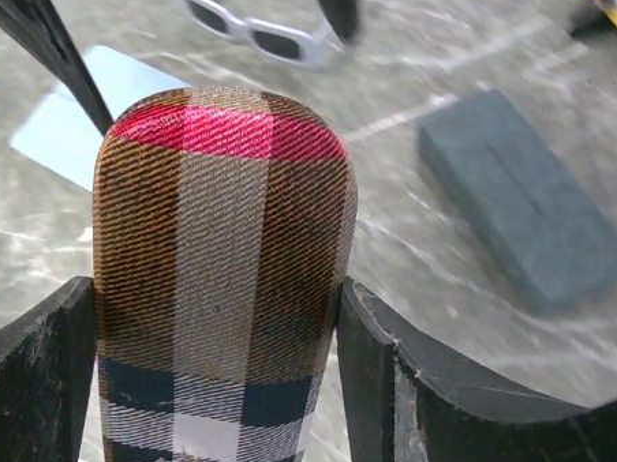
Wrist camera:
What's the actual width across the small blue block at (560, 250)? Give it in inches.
3
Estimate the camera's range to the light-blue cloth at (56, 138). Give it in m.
0.54
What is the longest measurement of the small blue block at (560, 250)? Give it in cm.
16
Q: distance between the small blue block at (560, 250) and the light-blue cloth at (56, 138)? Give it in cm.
42
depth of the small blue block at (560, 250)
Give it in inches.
15
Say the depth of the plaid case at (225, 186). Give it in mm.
123
